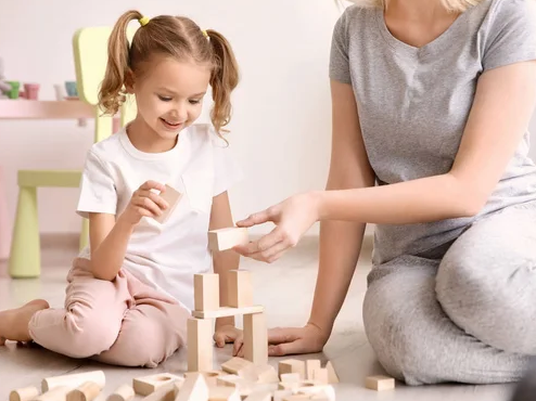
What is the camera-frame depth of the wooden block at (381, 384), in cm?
215.1
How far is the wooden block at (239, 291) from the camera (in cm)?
221.2
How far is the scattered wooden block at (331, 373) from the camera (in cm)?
218.8
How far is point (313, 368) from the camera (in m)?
2.156
